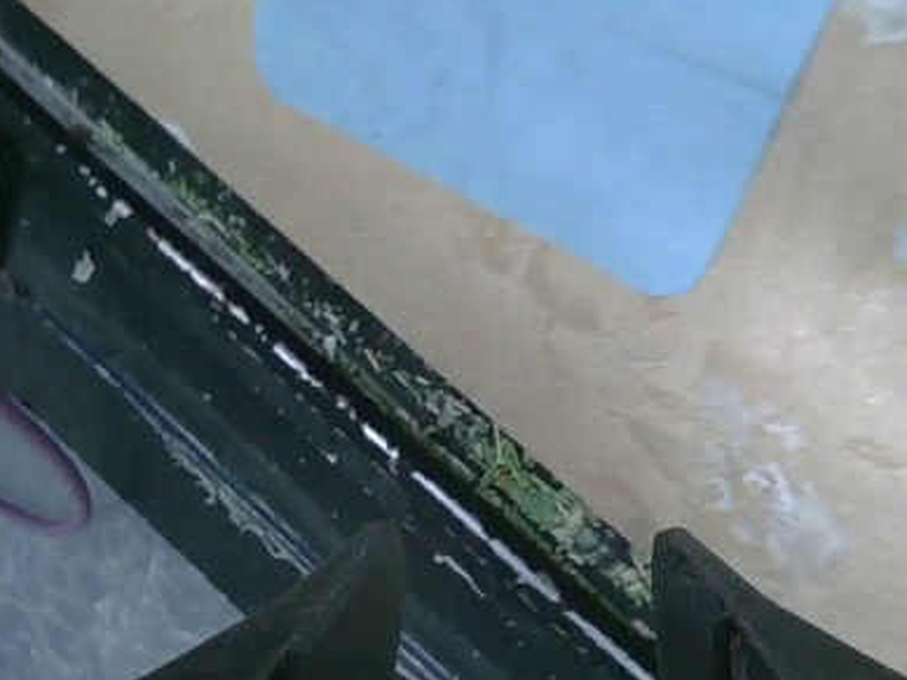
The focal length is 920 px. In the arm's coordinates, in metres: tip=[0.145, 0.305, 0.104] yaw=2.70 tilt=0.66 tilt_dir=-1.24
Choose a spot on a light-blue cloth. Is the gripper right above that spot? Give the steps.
Light-blue cloth: pixel (577, 55)
Spot straight below the gripper: (711, 375)
Offset right in the picture ≈ -0.035 m
Offset up in the picture ≈ 0.072 m
Picture right, in the arm's axes = (cos(yaw), sin(yaw)) = (cos(2.70), sin(2.70)) = (-0.904, 0.427)
Picture up, in the arm's axes = (-sin(yaw), cos(yaw)) = (-0.427, -0.904)
Move = offset right × picture right + offset up × picture up = -0.035 × (-0.904, 0.427) + 0.072 × (-0.427, -0.904) = (0.001, -0.080) m
Goal = tip + move = (0.145, 0.305) + (0.001, -0.080) = (0.146, 0.225) m
Length of the move = √(0.001² + (-0.080)²) = 0.080 m
Lined up (within 0.02 m)? 0.080 ≥ 0.02, so no
